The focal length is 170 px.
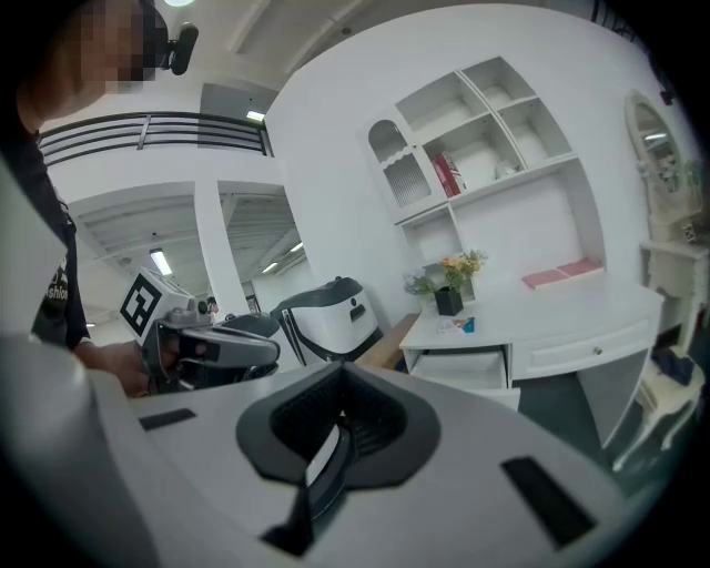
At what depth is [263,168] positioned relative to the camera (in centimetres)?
159.7

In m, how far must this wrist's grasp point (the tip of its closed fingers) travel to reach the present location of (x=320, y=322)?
0.84

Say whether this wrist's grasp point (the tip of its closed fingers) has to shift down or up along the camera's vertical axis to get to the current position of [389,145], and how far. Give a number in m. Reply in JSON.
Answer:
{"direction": "up", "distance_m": 0.821}

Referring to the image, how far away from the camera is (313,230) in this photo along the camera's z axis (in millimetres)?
1631

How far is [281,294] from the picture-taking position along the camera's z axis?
19.224 feet

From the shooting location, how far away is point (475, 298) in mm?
709

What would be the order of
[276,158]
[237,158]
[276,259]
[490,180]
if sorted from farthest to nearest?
[276,259], [276,158], [237,158], [490,180]

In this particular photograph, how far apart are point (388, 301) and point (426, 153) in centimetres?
100.1

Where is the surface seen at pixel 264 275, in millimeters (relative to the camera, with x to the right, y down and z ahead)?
(-3401, -302, 6331)

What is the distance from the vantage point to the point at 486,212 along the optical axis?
29.03 inches

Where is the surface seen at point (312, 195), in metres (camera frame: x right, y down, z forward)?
(-0.360, -0.862, 1.518)

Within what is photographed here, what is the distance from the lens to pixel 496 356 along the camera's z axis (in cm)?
47.4

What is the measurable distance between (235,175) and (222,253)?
34.63 inches

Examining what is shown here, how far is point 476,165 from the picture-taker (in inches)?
27.16

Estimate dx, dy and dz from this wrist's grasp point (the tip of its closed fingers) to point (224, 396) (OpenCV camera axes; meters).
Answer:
(-0.050, 0.000, -0.049)

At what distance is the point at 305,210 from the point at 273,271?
487.3cm

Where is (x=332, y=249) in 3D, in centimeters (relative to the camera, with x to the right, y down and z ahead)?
(-15.5, -31.8, 153.1)

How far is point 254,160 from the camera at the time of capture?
152.6cm

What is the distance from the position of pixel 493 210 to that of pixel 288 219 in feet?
10.89

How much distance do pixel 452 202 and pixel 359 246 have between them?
76.7cm

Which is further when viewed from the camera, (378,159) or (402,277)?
(402,277)

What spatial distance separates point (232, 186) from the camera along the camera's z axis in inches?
54.88

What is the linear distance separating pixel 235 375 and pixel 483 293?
3.425 feet

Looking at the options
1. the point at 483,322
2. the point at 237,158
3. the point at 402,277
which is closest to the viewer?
the point at 483,322

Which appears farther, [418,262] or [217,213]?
[217,213]

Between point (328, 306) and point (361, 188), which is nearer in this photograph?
point (328, 306)

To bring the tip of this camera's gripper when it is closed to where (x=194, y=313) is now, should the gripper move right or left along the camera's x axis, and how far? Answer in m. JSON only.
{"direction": "left", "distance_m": 0.170}
